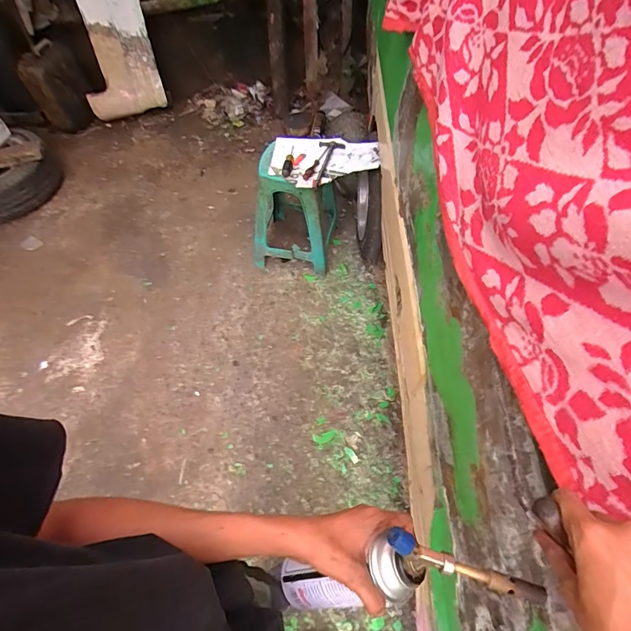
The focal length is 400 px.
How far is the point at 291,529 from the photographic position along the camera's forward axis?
15.69 inches

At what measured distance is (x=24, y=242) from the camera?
6.038 feet

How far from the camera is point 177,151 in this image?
2.39 metres

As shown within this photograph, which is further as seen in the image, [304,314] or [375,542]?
[304,314]

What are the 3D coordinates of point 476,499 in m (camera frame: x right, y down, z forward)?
(0.232, 0.264, 0.569)

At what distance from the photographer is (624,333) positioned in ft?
1.11

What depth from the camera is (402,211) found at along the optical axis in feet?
3.43

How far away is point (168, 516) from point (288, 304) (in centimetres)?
129.5

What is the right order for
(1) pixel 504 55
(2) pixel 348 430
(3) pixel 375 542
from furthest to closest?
(2) pixel 348 430, (1) pixel 504 55, (3) pixel 375 542

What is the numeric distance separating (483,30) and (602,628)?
0.73 metres

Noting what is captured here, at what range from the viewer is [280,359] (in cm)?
152.6

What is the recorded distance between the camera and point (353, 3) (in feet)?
6.46

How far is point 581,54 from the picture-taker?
1.392 ft

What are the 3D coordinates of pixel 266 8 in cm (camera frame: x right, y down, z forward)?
(-26.5, -167.1, 215.9)

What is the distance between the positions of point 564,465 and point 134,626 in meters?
0.39

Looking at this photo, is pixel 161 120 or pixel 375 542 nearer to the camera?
pixel 375 542

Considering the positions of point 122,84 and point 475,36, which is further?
point 122,84

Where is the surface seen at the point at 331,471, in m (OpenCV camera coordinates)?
(0.052, 0.519, 1.320)

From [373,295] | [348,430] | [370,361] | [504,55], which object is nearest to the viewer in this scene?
[504,55]

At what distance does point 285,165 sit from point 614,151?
1188 mm

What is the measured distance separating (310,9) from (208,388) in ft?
6.41

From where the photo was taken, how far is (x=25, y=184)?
6.072ft

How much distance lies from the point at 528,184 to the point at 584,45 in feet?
0.48
